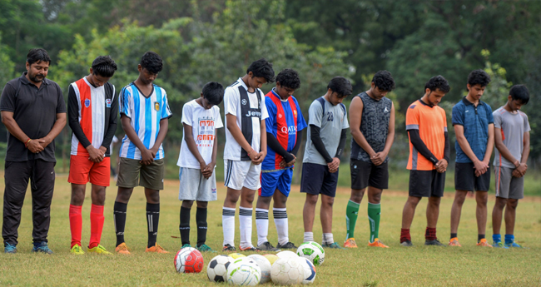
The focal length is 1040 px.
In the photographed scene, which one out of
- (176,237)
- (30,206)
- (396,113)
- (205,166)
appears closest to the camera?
(205,166)

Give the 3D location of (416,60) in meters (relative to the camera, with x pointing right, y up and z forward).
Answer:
(9.45, 5.38, 67.50)

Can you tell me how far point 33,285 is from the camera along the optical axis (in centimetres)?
880

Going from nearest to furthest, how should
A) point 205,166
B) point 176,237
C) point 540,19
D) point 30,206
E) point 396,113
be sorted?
point 205,166, point 176,237, point 30,206, point 396,113, point 540,19

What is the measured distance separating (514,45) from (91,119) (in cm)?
5363

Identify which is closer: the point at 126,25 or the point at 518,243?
the point at 518,243

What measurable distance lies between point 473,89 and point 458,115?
52 cm

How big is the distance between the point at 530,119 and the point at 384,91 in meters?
34.7

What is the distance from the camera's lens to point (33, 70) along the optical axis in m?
12.4

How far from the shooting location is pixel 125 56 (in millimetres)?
58437

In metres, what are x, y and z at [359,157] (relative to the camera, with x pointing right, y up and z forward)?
(1.35, -0.22, 15.91)

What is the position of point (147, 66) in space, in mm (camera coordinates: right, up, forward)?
(-1550, 967, 13180)

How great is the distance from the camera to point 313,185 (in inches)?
599

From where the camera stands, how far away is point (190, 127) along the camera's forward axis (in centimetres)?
1387

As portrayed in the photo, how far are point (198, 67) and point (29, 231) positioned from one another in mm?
38131

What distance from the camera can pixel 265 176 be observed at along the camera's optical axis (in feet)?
48.0

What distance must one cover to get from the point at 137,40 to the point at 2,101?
4790cm

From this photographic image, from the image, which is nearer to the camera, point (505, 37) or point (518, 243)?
point (518, 243)

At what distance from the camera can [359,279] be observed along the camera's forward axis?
34.2ft

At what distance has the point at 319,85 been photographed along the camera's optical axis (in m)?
51.2

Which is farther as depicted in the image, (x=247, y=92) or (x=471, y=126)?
(x=471, y=126)

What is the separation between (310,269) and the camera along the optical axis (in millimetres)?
9758

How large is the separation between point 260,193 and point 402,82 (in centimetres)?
5352
